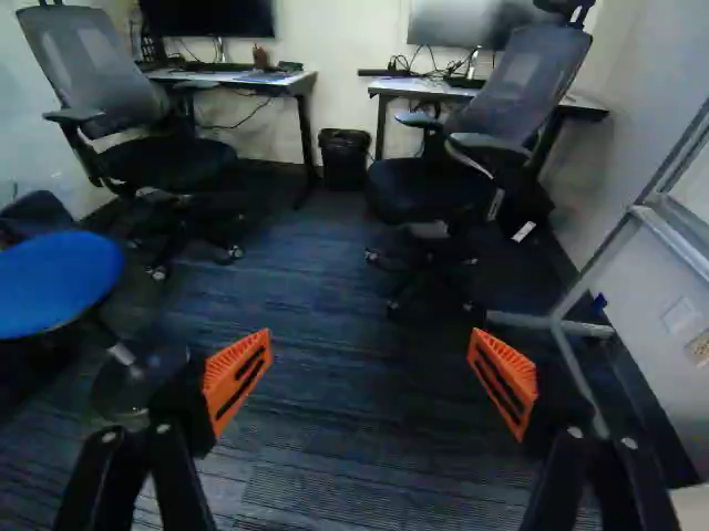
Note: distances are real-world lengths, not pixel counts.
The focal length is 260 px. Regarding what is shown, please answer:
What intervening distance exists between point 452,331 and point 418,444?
0.49m

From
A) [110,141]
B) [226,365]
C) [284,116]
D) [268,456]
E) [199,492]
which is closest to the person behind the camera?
[199,492]

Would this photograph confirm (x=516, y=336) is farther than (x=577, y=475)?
Yes

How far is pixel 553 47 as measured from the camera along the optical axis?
765mm

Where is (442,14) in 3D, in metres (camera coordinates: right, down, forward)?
(0.427, -1.417, 1.404)

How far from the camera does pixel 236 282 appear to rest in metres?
1.35

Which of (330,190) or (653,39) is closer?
(653,39)

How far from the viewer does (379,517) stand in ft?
2.40

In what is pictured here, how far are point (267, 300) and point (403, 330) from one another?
2.177 ft

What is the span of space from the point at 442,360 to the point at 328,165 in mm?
1587

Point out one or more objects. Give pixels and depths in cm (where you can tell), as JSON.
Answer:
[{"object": "metal stand", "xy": [593, 266], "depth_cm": 90.2}, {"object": "bin", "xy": [345, 158], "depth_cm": 192.6}, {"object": "carpeted floor", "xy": [332, 299], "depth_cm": 130.2}, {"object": "stool", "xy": [55, 282]}]

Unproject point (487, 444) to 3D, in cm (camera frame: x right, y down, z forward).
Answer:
(41.2, 56.0, 87.0)

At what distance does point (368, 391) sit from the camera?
98.5cm

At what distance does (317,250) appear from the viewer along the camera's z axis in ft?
5.14

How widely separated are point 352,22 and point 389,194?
4.566 feet

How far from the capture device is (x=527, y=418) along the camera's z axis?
11.7cm

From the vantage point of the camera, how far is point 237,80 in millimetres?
1386

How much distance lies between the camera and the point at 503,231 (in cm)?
180.2
